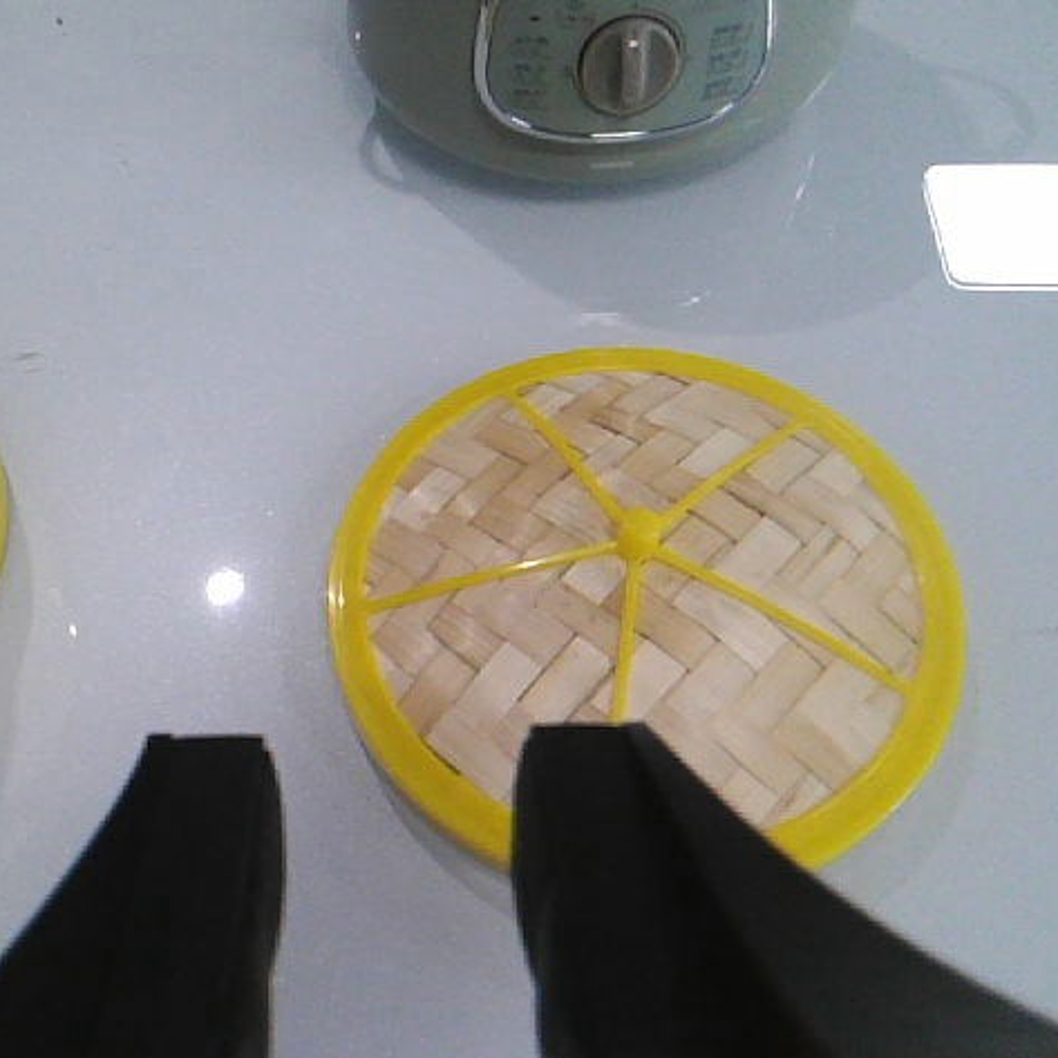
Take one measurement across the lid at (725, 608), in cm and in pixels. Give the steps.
True span ≈ 21.9 cm
Endpoints: (327, 608), (962, 608)
Span in pixels = 962 - 327 = 635 px
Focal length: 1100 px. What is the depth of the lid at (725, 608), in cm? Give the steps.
Depth = focal length × true span / span in pixels = 1100 × 21.9 / 635 = 37.9 cm
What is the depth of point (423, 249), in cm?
52.9
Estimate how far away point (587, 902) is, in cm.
8.8
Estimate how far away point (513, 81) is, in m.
0.470
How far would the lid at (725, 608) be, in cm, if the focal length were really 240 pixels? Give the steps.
Depth = focal length × true span / span in pixels = 240 × 21.9 / 635 = 8.3 cm
